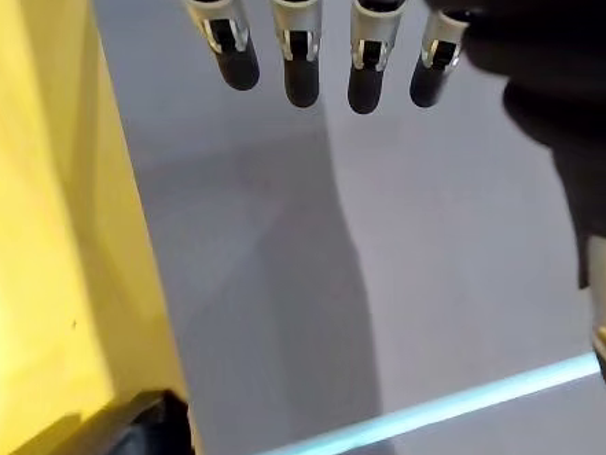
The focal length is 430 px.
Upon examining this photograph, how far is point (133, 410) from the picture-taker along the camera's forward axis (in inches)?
12.23

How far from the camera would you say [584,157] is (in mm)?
116

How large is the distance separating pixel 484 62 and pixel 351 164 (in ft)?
2.304

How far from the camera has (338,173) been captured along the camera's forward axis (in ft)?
2.682

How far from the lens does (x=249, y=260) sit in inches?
31.76

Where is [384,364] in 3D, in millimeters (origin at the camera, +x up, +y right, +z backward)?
(-259, 153, -804)

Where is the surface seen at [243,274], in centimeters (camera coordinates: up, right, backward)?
(-8.6, -10.8, -80.5)

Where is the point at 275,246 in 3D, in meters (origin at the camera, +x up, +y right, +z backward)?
(-0.036, -0.050, -0.810)

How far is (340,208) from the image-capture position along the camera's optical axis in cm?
81.5

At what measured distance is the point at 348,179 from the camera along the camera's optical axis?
81.7 centimetres

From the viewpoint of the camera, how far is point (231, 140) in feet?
2.672

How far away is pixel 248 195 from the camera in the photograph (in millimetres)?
812

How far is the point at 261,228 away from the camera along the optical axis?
81.0 cm
